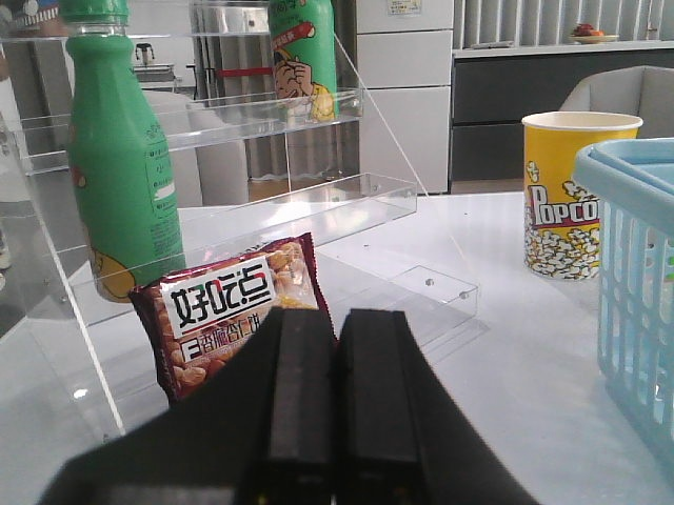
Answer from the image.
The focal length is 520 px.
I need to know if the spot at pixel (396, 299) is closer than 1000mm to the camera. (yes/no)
Yes

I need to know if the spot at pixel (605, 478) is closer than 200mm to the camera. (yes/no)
No

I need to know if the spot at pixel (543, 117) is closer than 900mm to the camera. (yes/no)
Yes

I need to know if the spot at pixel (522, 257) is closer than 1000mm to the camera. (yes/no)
Yes

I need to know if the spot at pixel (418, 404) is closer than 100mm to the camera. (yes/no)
Yes

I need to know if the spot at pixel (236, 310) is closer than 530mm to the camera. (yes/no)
Yes

